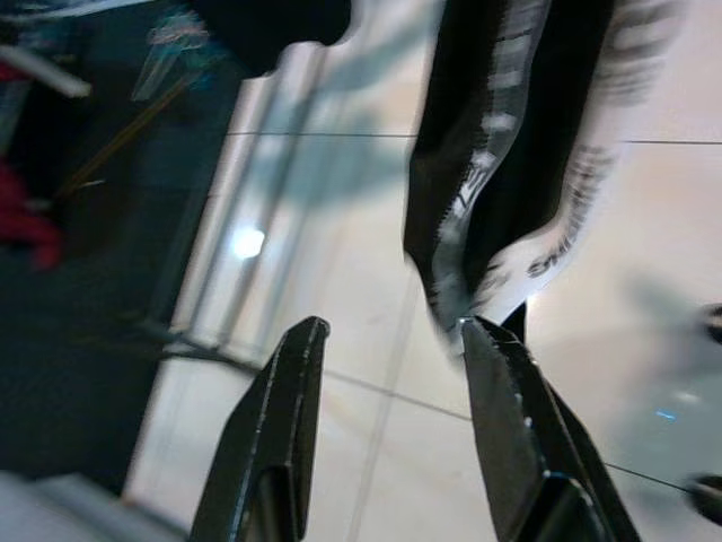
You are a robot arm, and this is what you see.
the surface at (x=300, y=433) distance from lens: 75 millimeters
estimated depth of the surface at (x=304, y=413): 78 millimeters
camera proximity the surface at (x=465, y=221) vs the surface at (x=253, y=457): The surface at (x=253, y=457)
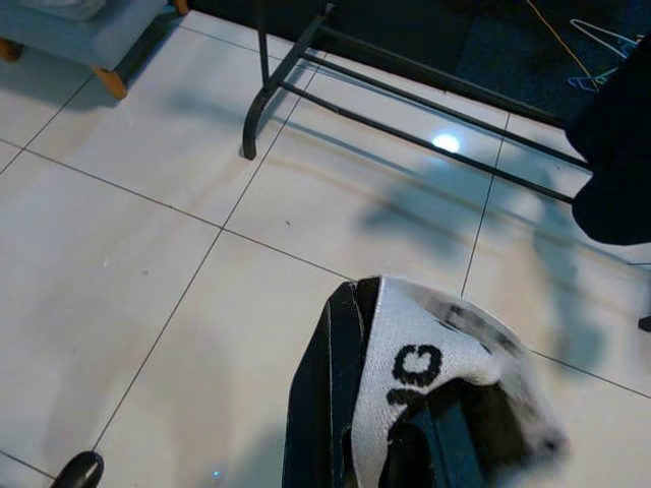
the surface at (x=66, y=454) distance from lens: 723 millimeters
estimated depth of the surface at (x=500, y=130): 1065 millimeters
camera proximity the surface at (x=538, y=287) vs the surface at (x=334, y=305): The surface at (x=334, y=305)
